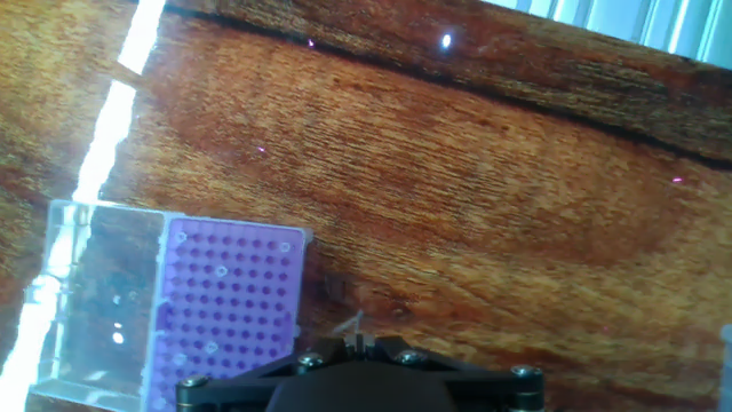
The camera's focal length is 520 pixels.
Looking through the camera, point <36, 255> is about 14.0 in away.
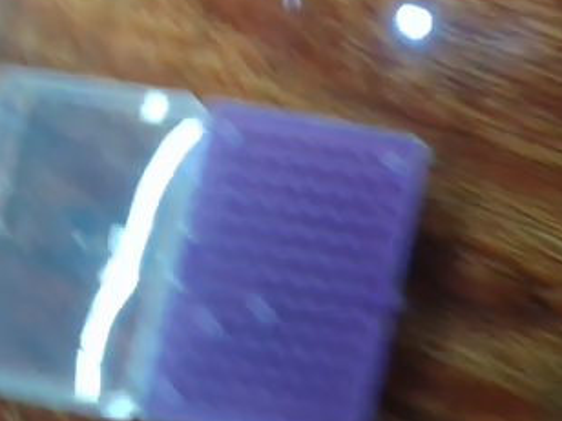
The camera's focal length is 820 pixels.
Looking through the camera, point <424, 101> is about 13.8 in away.
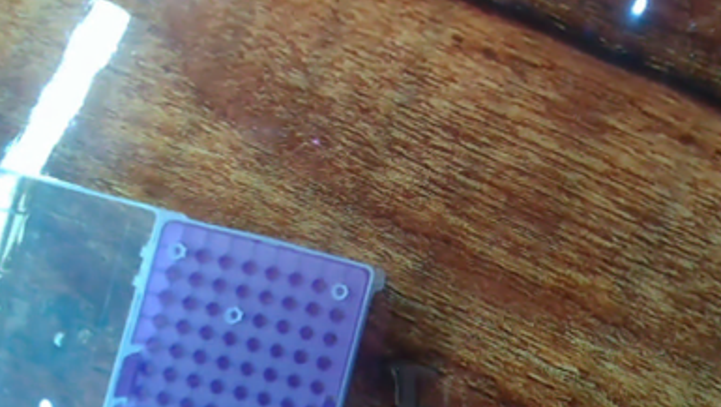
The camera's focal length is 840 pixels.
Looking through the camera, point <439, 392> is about 13.6 in away.
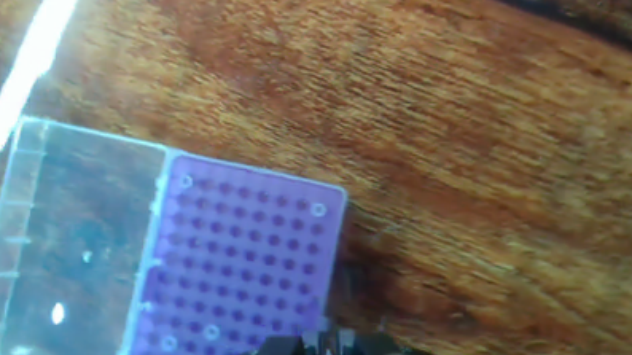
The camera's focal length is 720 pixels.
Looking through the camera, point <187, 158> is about 12.9 in away.
